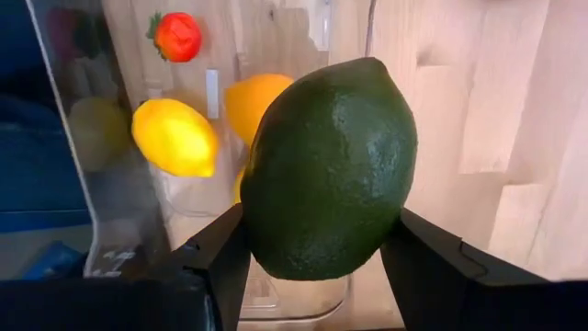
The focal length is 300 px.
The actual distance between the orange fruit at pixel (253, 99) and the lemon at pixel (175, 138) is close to 0.060 m.
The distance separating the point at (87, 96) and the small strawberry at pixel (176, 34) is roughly 0.071 m.
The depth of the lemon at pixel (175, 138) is 0.207 m.
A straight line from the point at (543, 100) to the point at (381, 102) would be 0.257 m long.
